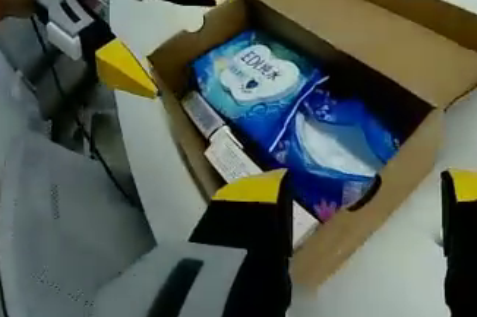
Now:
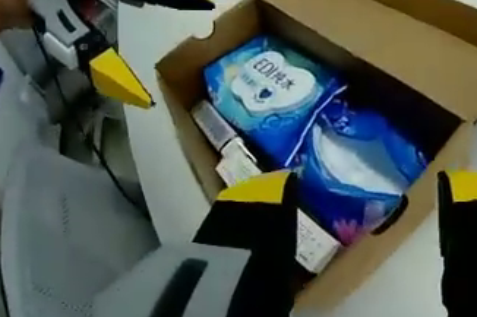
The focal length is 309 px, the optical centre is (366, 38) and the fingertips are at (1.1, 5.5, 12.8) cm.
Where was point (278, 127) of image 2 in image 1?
[264, 115]
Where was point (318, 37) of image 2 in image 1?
[303, 31]
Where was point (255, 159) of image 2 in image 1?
[241, 146]
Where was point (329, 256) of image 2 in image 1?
[309, 233]
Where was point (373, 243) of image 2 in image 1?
[350, 220]
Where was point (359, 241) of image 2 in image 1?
[336, 218]
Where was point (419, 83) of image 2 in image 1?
[396, 75]
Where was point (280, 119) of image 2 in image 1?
[266, 107]
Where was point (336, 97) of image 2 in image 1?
[318, 87]
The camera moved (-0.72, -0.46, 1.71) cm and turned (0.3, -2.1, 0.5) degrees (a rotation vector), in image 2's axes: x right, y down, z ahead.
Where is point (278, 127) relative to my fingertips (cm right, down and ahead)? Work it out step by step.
Match in image 1: (264, 115)
Lens distortion: too large to triangulate
Depth by eye ≈ 25.5 cm
Right of the camera ≈ -7.7 cm
Down from the camera ≈ 7.8 cm
Offset = (right, down, depth) − fingertips = (-7.7, 7.8, 25.5) − (1.1, 5.5, 12.8) = (-8.8, 2.3, 12.7) cm
Would closing now pinch that exact spot? no
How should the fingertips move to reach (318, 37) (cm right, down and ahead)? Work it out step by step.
Match in image 1: (303, 31)
Lens distortion: small
Without the rotation = (303, 31) rotated by (-0.3, 2.1, -0.5) degrees = (315, 33)
Parallax in y = 33 − 37 = -4 px, too small to triangulate
Depth by eye ≈ 27.8 cm
Right of the camera = (x − centre x) × depth ÷ focal length = (318 − 366) × 27.8 ÷ 309 = -4.3 cm
Down from the camera = (y − centre y) × depth ÷ focal length = (37 − 38) × 27.8 ÷ 309 = -0.1 cm
Offset = (right, down, depth) − fingertips = (-4.3, -0.1, 27.8) − (1.1, 5.5, 12.8) = (-5.4, -5.6, 15.0) cm
Would closing now pinch that exact spot? no
